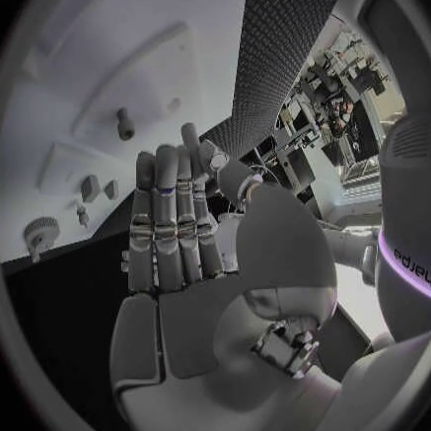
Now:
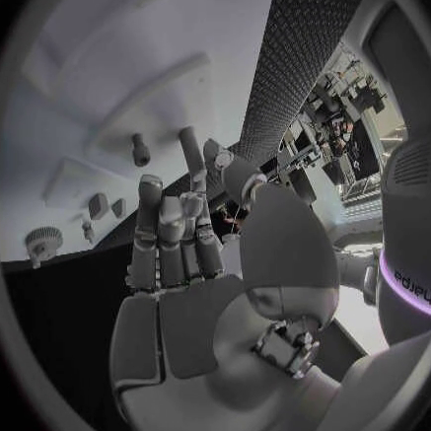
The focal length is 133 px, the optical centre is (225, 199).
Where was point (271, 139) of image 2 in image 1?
[265, 117]
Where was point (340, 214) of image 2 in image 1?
[340, 195]
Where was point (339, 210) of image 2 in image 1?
[339, 192]
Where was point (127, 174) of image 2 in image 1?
[117, 153]
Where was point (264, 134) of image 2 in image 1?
[258, 109]
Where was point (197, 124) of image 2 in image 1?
[183, 97]
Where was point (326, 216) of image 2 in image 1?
[326, 197]
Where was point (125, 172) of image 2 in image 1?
[114, 150]
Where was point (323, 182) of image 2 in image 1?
[323, 163]
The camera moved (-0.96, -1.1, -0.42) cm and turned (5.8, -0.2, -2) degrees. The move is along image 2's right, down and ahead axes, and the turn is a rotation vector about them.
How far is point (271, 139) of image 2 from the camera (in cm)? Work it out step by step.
In image 1: (265, 117)
Lens distortion: too large to triangulate
Depth by eye ≈ 34.0 cm
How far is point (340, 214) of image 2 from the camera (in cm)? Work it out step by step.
In image 1: (340, 195)
Lens distortion: too large to triangulate
Depth by eye ≈ 273.4 cm
